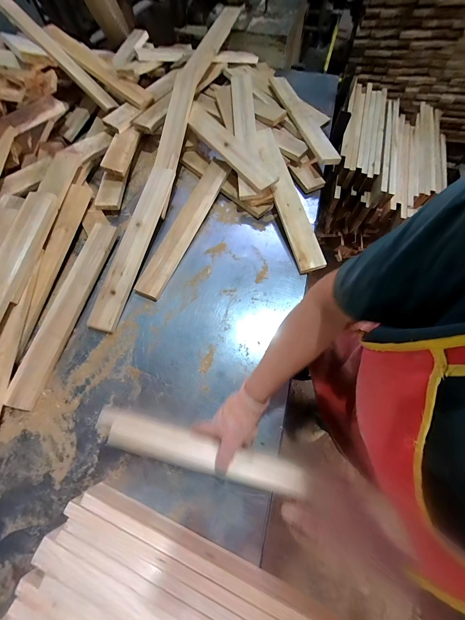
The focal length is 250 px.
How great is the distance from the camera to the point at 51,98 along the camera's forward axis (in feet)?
2.798

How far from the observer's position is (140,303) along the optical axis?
2.140ft

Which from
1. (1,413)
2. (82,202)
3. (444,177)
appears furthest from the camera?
(444,177)

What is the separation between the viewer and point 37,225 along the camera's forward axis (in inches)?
25.47

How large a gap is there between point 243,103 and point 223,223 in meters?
0.475

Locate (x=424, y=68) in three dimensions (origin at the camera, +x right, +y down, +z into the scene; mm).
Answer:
(1135, -1428, 1405)

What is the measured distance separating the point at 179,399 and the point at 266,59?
1.492 meters

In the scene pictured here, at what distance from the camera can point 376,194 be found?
2.880ft

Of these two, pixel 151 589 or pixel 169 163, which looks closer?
pixel 151 589

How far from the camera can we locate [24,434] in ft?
1.802

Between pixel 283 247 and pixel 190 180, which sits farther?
pixel 190 180

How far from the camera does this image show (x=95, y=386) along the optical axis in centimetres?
58.2

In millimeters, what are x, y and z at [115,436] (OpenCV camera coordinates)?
(-220, 235, 468)

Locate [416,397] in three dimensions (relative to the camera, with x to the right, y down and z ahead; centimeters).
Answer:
(15.2, 7.2, 20.3)

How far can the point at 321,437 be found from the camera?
45.85 inches

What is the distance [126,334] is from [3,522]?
0.419 metres

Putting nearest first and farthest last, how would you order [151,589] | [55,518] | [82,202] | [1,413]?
[151,589], [55,518], [1,413], [82,202]

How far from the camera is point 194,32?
1152 mm

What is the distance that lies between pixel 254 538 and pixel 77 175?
1.090 m

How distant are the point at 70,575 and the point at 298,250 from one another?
78.3 cm

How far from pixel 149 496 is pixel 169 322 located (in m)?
0.364

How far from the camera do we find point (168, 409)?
552 mm
